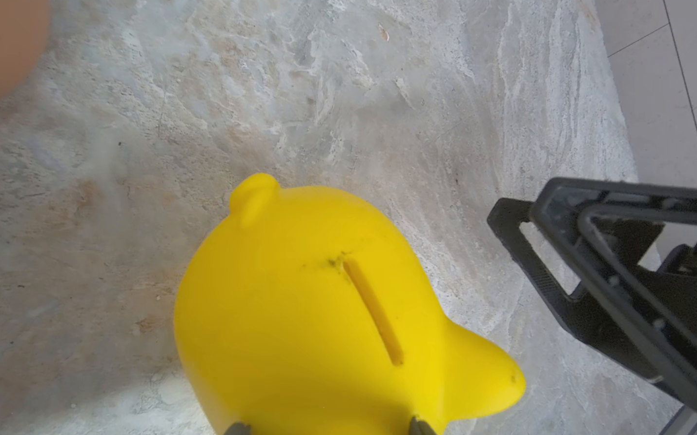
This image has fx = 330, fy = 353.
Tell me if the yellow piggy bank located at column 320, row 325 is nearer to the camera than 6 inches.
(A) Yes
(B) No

(A) Yes

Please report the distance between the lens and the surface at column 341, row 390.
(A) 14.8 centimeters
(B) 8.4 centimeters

(B) 8.4 centimeters

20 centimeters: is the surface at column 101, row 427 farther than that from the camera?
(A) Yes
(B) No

(B) No

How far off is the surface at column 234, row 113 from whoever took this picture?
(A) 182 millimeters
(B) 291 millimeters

(A) 182 millimeters

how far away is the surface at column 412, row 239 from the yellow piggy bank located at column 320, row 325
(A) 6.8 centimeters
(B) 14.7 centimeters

(B) 14.7 centimeters

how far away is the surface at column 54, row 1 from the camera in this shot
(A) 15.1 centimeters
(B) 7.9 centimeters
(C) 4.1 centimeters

(A) 15.1 centimeters

